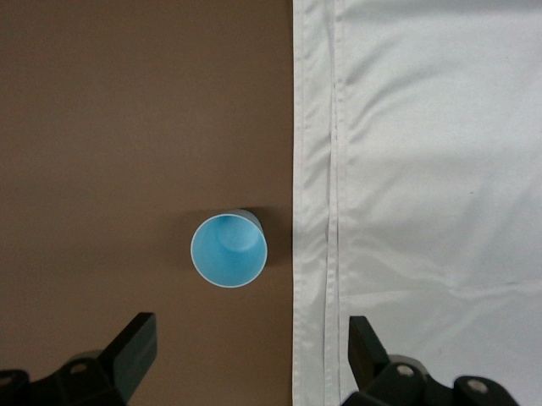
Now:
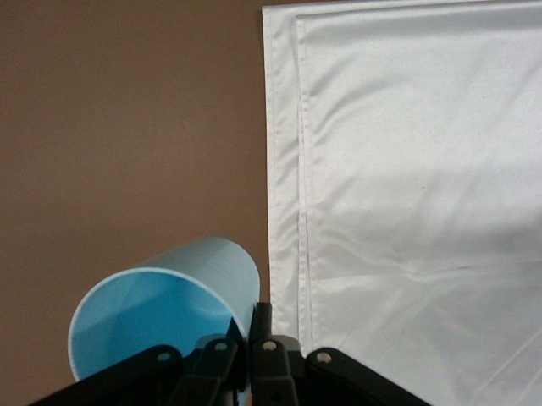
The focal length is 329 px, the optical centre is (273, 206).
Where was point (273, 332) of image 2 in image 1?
[296, 353]
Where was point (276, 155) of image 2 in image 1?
[304, 153]
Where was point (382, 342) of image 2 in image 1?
hidden
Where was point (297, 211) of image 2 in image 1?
[327, 217]
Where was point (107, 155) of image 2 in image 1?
[106, 150]
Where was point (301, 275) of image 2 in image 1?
[328, 290]
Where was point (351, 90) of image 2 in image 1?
[395, 78]
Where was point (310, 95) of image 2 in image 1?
[346, 83]
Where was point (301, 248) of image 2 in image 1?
[331, 260]
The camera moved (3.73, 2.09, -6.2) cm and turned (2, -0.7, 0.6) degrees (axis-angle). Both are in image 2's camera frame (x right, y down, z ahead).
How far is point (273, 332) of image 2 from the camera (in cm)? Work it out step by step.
Match in image 1: (296, 353)
Lens distortion: small
Corrected for the turn = (296, 353) rotated by (-2, 0.7, -0.6) degrees = (302, 367)
Disparity in y = 367 - 332 = 35 px
Pixels from centre = 367 - 206 = 161 px
Depth = (focal length × move down - pixels from centre × move ahead) / disparity = (329 × 2.09 - 161 × (-6.2)) / 35 = (687.61 - (-998.2)) / 35 = 1685.81 / 35 = 48.2 cm
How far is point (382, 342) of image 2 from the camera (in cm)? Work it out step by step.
Match in image 1: hidden, so can't triangulate
Depth ≈ 48.5 cm
